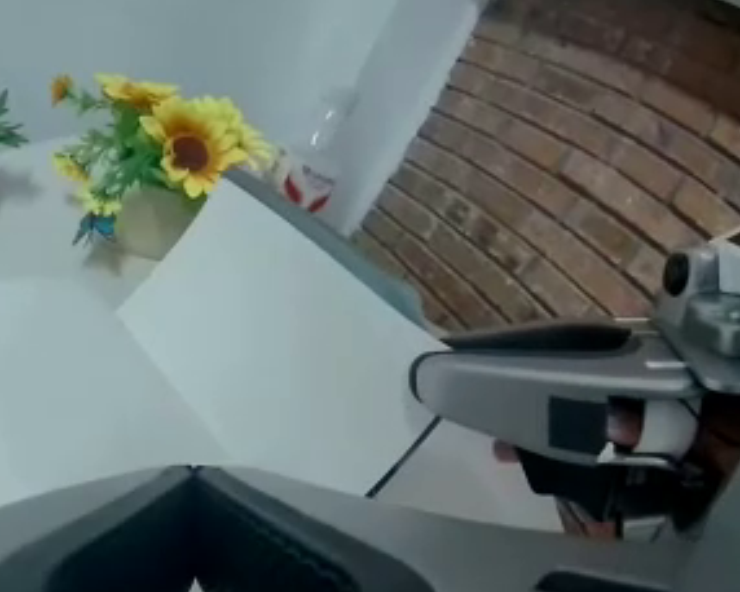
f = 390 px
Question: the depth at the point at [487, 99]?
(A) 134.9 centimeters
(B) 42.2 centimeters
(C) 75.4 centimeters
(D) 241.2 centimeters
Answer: (C) 75.4 centimeters

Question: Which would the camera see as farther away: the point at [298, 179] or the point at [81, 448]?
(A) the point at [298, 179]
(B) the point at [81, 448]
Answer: (A) the point at [298, 179]

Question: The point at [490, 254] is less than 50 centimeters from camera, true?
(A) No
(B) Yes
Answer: (A) No

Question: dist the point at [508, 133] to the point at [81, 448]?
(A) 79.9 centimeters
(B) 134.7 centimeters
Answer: (A) 79.9 centimeters

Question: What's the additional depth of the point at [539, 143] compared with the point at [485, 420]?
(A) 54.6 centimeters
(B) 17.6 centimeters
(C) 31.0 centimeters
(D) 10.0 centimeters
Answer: (A) 54.6 centimeters

